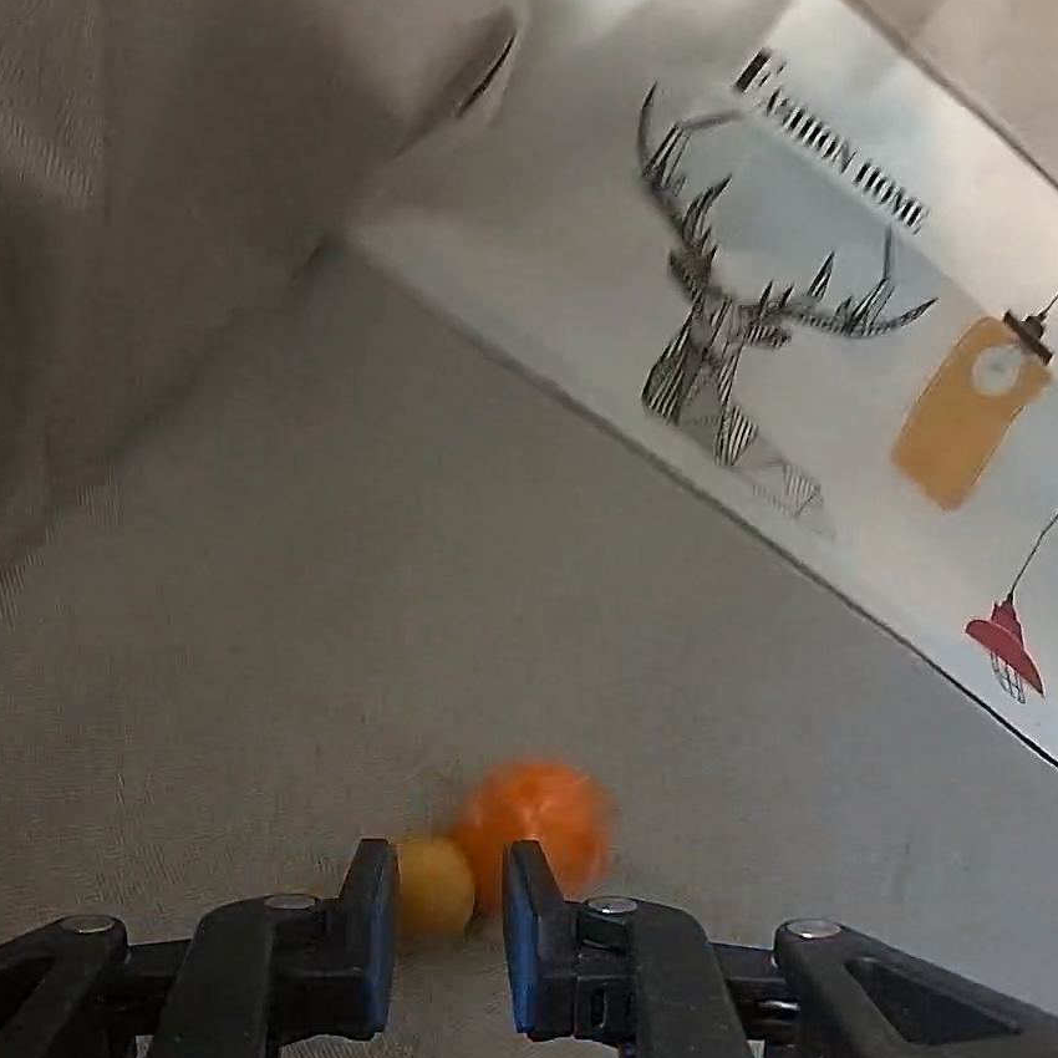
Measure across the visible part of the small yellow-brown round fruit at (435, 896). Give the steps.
Real span ~ 2.3 cm
Endpoints: (433, 834), (438, 940)
Span in pixels = sqrt((438 - 433)**2 + (940 - 834)**2) = 106 px
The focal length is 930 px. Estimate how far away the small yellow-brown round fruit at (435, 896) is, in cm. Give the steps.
Distance = focal length * real span / span in pixels = 930 * 2.3 / 106 = 20.2 cm
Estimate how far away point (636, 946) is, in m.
0.097
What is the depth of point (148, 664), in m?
0.200
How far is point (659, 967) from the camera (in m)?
0.090
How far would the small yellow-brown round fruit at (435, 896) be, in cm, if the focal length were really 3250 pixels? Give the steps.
Distance = focal length * real span / span in pixels = 3250 * 2.3 / 106 = 70.5 cm
